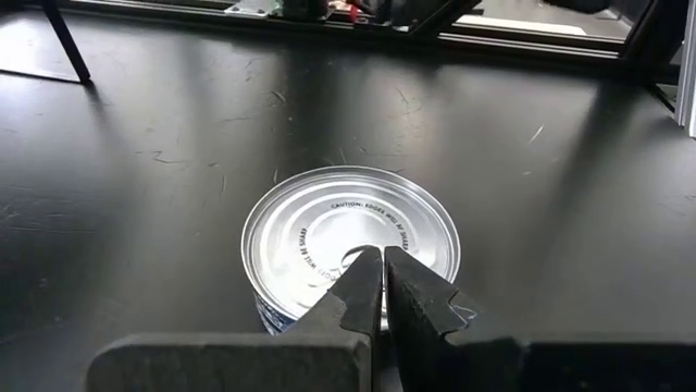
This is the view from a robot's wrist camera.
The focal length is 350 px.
Q: Give the 3D distance separating the can at (348, 233) and point (39, 141). Roughly is fine.
A: approx. 235 millimetres
Q: Give the 3D distance separating point (30, 310) and point (393, 199). Roughly is fine.
A: approx. 159 millimetres
Q: Give the 3D distance separating point (64, 136) and point (568, 308). Roughly is fine.
A: approx. 319 millimetres
Q: Give the 3D distance separating point (351, 164) and point (491, 145). Roughly is fine.
A: approx. 104 millimetres
Q: Answer this for the image: point (491, 145) closer to the camera than point (568, 308)? Write 1 for yes and 0 for no.
A: 0
Q: Depth of point (30, 310) from the viewer? Roughly is fine.
A: approx. 147 millimetres
Q: If I'm looking through this camera, how far away is the can at (348, 233)? Roughly is fine.
A: approx. 137 millimetres
